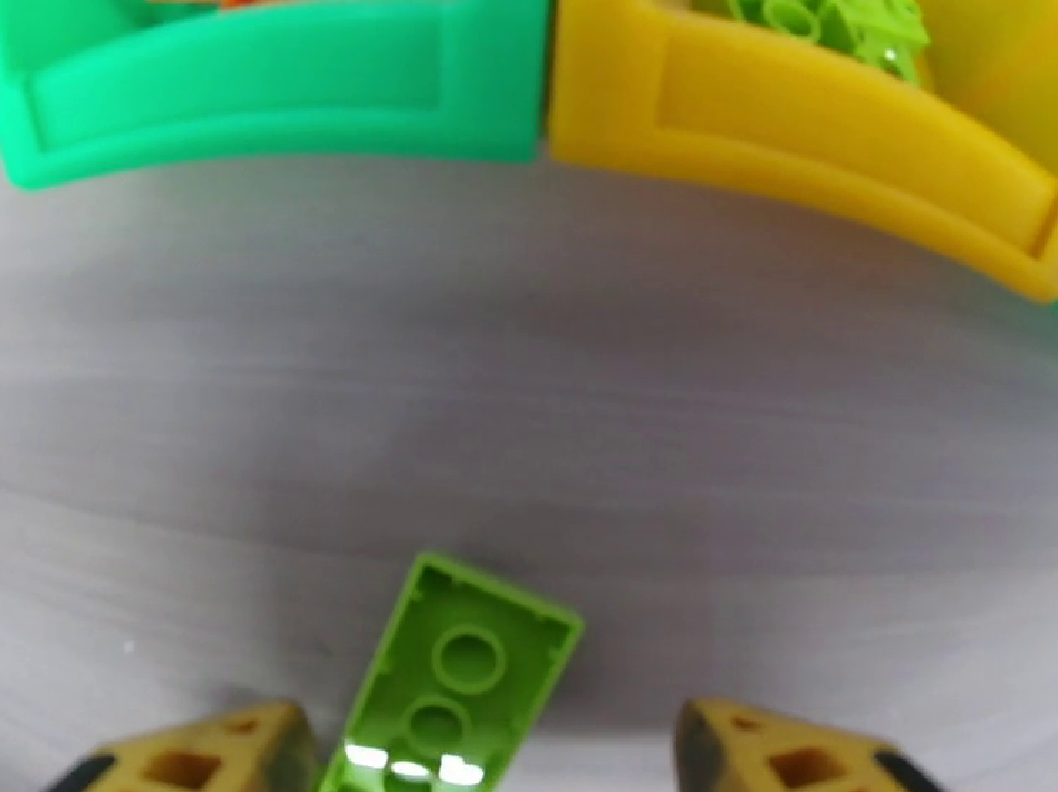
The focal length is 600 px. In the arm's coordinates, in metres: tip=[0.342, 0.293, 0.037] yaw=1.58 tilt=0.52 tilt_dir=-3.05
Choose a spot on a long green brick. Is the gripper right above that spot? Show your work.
Long green brick: at (475, 651)
Going straight down, the gripper lands at: (515, 700)
Error right in the picture ≈ -0.007 m
Error up in the picture ≈ 0.010 m
Picture right, in the arm's axes = (cos(yaw), sin(yaw)) = (cos(1.58), sin(1.58)) = (-0.009, 1.000)
Picture up, in the arm's axes = (-sin(yaw), cos(yaw)) = (-1.000, -0.009)
Move = error right × picture right + error up × picture up = -0.007 × (-0.009, 1.000) + 0.010 × (-1.000, -0.009) = (-0.010, -0.007) m
New position = tip + move = (0.342, 0.293) + (-0.010, -0.007) = (0.332, 0.286) m
Length of the move = √((-0.010)² + (-0.007)²) = 0.012 m
Lined up (within 0.02 m)? 0.012 < 0.02, so yes
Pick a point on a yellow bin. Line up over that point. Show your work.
Yellow bin: at (958, 164)
Going straight down, the gripper lands at: (515, 700)
Error right in the picture ≈ 0.080 m
Error up in the picture ≈ 0.095 m
Picture right, in the arm's axes = (cos(yaw), sin(yaw)) = (cos(1.58), sin(1.58)) = (-0.009, 1.000)
Picture up, in the arm's axes = (-sin(yaw), cos(yaw)) = (-1.000, -0.009)
Move = error right × picture right + error up × picture up = 0.080 × (-0.009, 1.000) + 0.095 × (-1.000, -0.009) = (-0.096, 0.079) m
New position = tip + move = (0.342, 0.293) + (-0.096, 0.079) = (0.246, 0.372) m
Length of the move = √((-0.096)² + 0.079²) = 0.124 m
Lined up to begin with (within 0.02 m)? 0.124 ≥ 0.02, so no
